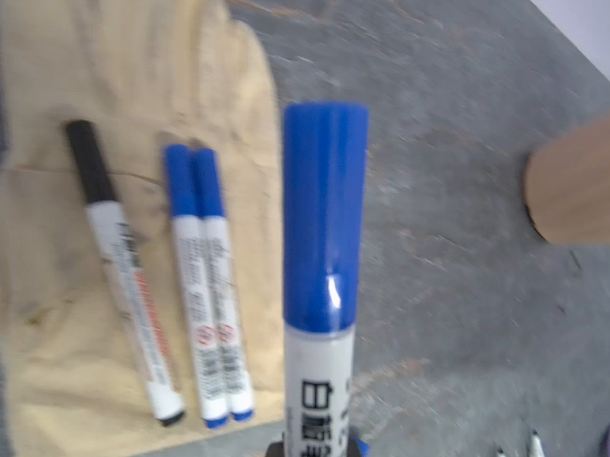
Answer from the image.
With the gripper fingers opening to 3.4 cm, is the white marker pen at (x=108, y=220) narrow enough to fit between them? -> yep
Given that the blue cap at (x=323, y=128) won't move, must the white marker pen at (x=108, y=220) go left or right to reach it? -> right
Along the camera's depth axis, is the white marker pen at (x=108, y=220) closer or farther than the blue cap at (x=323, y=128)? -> farther
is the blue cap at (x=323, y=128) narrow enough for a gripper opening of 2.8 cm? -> yep
